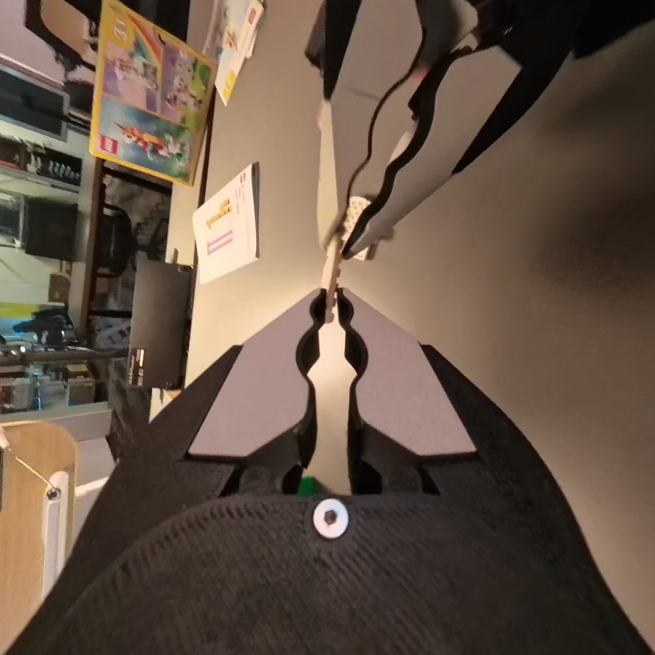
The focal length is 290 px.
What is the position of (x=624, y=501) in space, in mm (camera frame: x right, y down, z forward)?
(138, 80, 133)

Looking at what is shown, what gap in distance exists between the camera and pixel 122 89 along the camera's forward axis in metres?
0.410

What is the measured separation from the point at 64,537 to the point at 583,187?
56.5cm

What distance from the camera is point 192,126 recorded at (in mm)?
476

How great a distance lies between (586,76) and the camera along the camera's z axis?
144mm

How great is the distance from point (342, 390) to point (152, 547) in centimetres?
21.5

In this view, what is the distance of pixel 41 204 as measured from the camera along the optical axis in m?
2.379

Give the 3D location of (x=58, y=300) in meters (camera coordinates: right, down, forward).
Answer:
(-4.311, -0.439, 4.770)

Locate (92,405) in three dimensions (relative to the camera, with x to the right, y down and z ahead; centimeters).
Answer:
(-361.8, 120.6, 460.6)

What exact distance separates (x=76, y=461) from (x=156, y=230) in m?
2.997

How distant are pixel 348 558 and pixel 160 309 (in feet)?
2.058

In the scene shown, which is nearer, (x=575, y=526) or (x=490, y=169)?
(x=575, y=526)

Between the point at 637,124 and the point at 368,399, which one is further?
the point at 637,124

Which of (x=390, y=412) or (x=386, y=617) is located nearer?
(x=386, y=617)

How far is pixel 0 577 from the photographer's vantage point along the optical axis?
0.326 meters

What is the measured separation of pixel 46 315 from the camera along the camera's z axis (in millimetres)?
5057

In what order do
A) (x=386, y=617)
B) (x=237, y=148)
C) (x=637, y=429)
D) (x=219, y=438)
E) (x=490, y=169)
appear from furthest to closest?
(x=237, y=148) > (x=490, y=169) > (x=637, y=429) > (x=219, y=438) > (x=386, y=617)

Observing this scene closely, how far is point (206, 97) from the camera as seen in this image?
46.6cm

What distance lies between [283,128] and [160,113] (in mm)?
255

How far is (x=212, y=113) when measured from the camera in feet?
1.559

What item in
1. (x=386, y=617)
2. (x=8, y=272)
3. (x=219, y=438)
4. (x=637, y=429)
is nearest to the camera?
(x=386, y=617)

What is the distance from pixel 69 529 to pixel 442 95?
0.527 m

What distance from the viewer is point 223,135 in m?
0.440
